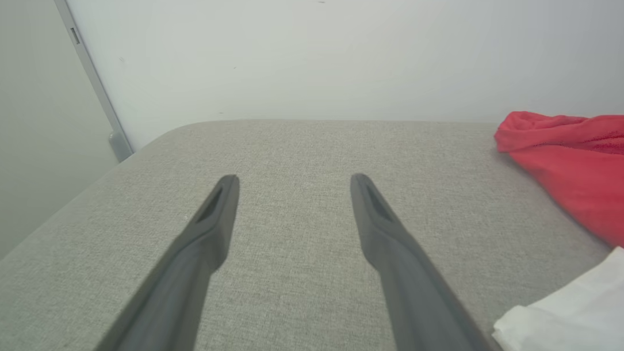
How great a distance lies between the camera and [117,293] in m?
0.216

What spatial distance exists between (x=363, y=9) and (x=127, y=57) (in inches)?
22.80

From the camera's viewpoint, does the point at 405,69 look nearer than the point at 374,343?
No

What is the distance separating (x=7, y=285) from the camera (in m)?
0.236

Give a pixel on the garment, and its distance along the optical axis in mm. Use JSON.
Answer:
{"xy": [600, 183], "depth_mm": 223}

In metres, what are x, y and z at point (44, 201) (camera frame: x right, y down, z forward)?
(-0.622, 0.062, 0.617)

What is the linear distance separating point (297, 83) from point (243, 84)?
13.2 cm

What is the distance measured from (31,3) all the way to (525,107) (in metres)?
1.049

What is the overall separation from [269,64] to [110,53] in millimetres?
421

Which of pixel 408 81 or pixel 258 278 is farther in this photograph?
pixel 408 81

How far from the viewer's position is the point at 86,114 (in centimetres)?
69.2

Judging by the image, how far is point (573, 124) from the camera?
0.268 meters

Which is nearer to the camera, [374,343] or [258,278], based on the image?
[374,343]

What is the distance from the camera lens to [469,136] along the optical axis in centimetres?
36.6

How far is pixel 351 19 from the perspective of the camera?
1.726ft

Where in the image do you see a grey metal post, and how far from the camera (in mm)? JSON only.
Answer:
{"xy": [88, 68], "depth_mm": 680}

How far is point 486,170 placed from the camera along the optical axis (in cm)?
29.6

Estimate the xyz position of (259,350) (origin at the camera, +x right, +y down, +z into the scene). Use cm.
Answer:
(-3.3, 10.9, 17.8)

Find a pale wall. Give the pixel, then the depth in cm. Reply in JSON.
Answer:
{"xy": [341, 39], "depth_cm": 55.2}

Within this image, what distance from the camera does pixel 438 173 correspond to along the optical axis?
0.298 metres
